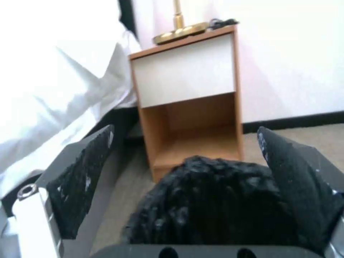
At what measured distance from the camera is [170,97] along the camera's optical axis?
0.667 meters

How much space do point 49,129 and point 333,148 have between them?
0.983 metres

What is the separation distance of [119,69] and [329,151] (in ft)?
2.745

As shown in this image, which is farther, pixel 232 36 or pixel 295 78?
pixel 295 78

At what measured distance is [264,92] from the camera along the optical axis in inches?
34.49

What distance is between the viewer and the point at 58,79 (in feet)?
1.279

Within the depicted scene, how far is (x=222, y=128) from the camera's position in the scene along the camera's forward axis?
2.955 ft

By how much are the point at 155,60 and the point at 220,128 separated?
17.84 inches

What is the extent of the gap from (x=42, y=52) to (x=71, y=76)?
0.068m

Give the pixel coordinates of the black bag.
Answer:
[214,208]

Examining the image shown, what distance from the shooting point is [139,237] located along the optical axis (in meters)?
0.256

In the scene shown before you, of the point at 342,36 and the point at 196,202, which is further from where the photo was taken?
the point at 342,36

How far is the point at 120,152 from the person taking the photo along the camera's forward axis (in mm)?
1014

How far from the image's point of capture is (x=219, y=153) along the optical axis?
0.733m

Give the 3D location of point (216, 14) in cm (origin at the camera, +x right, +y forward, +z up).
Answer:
(21.4, 83.9, 41.6)

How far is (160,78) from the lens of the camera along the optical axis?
65.2cm

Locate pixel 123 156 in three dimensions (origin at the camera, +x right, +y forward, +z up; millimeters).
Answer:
(-298, 1051, -123)

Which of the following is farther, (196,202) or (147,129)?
(147,129)
